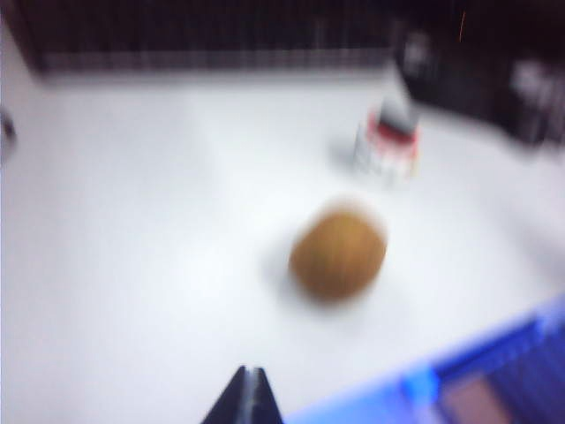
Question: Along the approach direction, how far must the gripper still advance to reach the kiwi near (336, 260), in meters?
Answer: 0.119 meters.

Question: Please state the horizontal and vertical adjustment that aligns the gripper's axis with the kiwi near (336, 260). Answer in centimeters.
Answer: Right: 3.4 centimeters / down: 5.2 centimeters.

